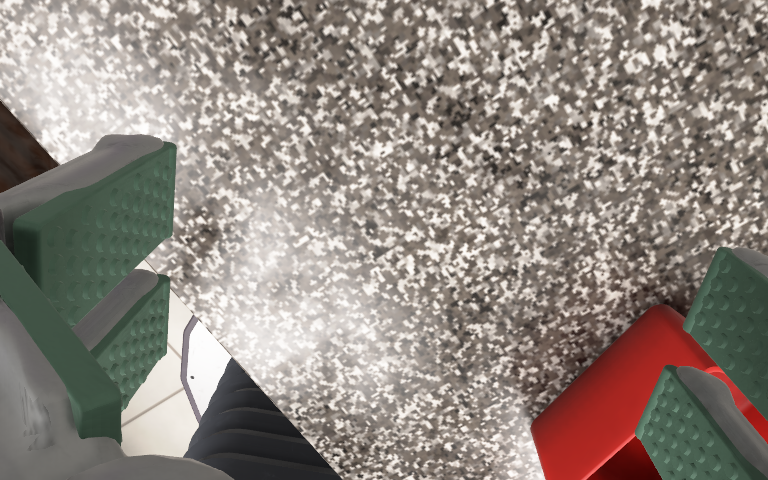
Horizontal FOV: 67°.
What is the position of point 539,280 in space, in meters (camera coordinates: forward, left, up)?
(0.400, -0.107, -0.028)

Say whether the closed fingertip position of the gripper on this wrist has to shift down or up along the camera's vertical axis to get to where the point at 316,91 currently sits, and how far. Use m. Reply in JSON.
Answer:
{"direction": "up", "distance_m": 0.104}

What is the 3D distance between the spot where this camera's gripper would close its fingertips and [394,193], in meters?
0.255

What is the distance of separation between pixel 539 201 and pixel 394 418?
200mm

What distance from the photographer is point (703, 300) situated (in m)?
0.122

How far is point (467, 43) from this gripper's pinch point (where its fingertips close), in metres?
0.254

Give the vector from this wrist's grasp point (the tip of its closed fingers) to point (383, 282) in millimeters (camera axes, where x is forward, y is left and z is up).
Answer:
(276, 10, -16)

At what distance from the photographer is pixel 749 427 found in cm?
11.6

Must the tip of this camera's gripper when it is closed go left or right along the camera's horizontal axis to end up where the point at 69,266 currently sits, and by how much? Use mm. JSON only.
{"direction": "left", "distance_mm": 54}

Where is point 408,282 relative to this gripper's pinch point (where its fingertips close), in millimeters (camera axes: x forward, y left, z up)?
(275, -7, -16)

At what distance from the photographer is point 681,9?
333mm

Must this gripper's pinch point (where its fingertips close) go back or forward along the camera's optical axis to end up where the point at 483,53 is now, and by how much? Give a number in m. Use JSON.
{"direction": "forward", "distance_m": 0.217}

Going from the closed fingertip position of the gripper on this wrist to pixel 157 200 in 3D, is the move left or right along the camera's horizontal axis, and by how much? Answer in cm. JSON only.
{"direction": "left", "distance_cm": 5.3}

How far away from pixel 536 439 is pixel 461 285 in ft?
0.426

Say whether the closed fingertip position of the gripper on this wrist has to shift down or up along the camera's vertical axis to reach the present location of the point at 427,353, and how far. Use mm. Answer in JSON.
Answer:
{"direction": "down", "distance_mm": 70}

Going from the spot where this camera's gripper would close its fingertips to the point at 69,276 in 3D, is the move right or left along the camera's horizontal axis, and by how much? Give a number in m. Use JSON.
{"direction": "left", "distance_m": 0.055}

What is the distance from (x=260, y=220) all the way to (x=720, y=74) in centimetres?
29.9

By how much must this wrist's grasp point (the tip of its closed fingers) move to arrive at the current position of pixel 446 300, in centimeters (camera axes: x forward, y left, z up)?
(28.0, -3.4, -2.9)

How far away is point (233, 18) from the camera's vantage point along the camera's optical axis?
0.341 meters

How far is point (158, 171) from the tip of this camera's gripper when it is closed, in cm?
6.1
